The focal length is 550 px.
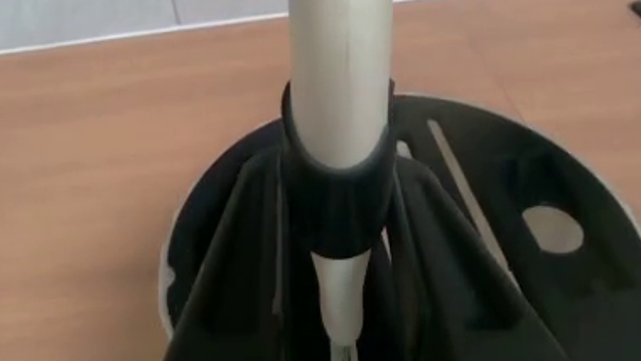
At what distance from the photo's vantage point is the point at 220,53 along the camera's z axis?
609 millimetres

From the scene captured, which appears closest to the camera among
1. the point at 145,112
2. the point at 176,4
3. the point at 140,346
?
the point at 140,346

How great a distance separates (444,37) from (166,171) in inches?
13.06

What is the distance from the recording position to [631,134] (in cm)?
49.3

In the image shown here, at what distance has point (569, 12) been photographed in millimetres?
642

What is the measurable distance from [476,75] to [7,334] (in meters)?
0.475

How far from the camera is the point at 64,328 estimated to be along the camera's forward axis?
0.359 m

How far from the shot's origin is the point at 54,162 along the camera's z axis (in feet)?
1.564

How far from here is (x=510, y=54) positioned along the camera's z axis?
58.7 cm

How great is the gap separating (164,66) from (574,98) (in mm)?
422

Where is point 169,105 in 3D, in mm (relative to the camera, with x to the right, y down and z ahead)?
(-152, -74, 539)

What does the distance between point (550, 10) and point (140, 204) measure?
1.669 ft

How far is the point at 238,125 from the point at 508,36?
0.316 m

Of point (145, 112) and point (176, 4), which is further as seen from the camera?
point (176, 4)

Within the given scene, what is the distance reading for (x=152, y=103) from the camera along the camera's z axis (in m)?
0.542

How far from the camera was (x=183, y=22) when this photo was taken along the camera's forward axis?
0.650m

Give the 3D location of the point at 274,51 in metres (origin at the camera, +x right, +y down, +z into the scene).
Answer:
(-0.054, -0.143, 0.610)

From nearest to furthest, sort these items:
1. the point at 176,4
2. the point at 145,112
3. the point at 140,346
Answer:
the point at 140,346 < the point at 145,112 < the point at 176,4

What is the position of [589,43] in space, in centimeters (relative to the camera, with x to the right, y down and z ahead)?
(28.7, -14.7, 59.8)

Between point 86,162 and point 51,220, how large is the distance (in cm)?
6.9

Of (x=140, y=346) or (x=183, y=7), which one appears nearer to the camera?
(x=140, y=346)

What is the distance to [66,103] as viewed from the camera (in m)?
0.541
